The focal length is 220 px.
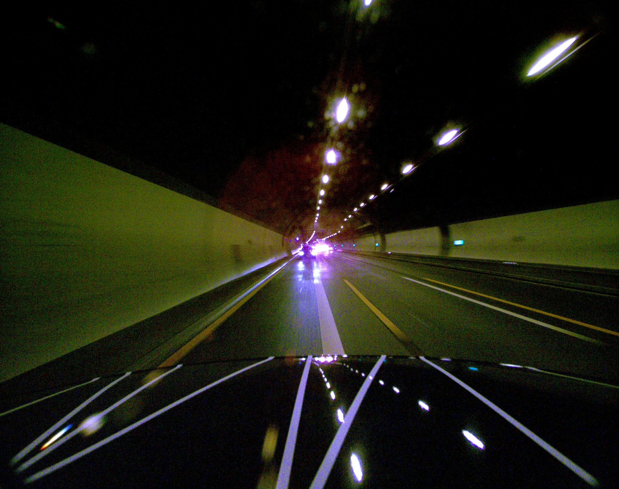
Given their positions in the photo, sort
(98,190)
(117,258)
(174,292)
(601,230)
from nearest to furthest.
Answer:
1. (98,190)
2. (117,258)
3. (174,292)
4. (601,230)

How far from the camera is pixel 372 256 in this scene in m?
26.6

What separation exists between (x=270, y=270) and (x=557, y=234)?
1607 centimetres

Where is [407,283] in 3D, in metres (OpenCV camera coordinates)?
(3.94, 1.50, 8.88)

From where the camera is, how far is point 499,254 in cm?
1491

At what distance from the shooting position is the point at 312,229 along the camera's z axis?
54.2 m

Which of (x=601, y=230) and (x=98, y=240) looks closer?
(x=98, y=240)

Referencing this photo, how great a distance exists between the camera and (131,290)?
444 centimetres

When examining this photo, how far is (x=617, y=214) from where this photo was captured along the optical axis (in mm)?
9144

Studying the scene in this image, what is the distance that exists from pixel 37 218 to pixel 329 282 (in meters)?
8.33

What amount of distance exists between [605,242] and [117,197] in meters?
17.7

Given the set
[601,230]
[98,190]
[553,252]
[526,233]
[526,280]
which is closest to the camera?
[98,190]

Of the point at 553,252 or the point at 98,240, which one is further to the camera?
the point at 553,252

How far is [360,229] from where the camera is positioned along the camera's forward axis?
148ft

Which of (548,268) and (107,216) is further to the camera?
(548,268)

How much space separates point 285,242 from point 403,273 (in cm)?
2277

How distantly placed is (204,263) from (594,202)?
16.7m

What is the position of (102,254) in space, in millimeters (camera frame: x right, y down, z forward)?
(-3772, 137, 3941)

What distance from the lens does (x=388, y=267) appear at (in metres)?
15.3

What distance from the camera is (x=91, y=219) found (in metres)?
3.74

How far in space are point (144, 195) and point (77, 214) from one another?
4.59 ft

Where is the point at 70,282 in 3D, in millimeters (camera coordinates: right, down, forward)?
(-3740, 549, 3377)

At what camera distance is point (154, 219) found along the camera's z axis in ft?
17.1
